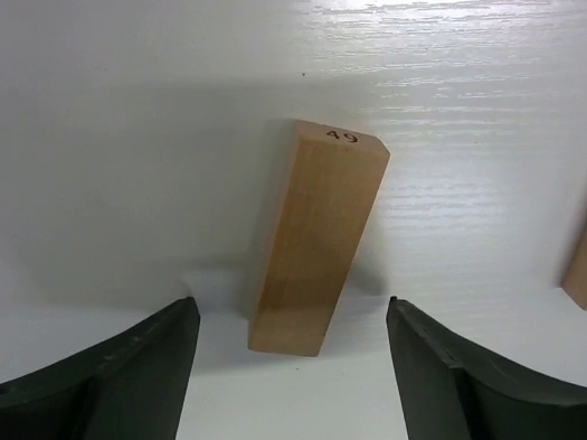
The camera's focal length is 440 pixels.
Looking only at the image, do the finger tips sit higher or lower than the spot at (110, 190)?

lower

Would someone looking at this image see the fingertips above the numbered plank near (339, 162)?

no

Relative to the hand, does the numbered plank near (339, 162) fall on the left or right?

right

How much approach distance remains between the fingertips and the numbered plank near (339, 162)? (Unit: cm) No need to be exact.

1

